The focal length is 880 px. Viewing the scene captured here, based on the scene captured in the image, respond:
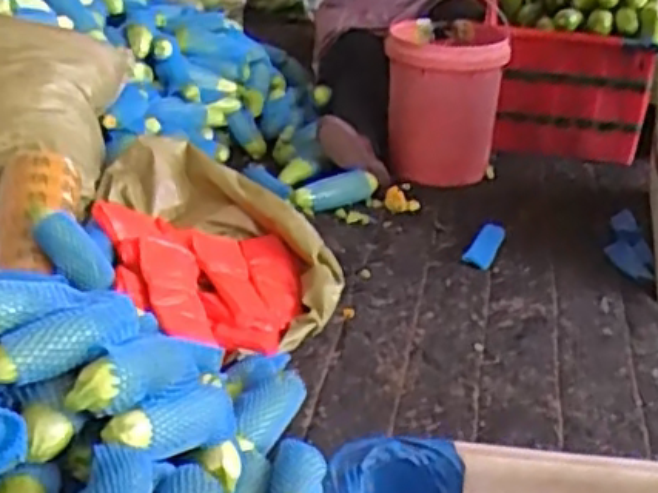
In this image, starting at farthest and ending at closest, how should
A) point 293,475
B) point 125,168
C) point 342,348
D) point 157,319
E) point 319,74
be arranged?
point 319,74
point 125,168
point 342,348
point 157,319
point 293,475

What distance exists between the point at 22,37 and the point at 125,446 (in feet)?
3.69

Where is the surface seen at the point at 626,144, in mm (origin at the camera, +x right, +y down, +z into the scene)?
(781, -269, 2278)

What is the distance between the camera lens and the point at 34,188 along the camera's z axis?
157.4 cm

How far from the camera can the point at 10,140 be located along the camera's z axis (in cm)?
168.6

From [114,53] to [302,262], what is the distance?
2.386ft

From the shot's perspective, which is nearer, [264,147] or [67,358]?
[67,358]

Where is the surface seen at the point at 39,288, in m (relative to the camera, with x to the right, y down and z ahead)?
(-0.344, 0.050, 1.055)

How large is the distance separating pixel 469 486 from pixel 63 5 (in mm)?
1751

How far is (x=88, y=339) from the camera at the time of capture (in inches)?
40.69

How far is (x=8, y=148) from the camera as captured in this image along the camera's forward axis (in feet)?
5.47

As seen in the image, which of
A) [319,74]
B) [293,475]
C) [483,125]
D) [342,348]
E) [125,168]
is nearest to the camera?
[293,475]

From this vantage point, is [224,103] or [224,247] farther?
[224,103]

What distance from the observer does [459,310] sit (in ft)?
5.43

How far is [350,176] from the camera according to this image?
2038 millimetres

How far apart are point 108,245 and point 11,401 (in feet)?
1.76

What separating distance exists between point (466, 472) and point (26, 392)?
0.52m

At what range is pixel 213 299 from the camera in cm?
150.2

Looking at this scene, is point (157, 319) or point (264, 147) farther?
point (264, 147)

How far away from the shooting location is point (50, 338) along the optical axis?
40.21 inches

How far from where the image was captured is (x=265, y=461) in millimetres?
1214

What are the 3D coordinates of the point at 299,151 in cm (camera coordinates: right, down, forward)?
(-7.3, -23.6, 219.0)

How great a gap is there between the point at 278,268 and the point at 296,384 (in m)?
0.32
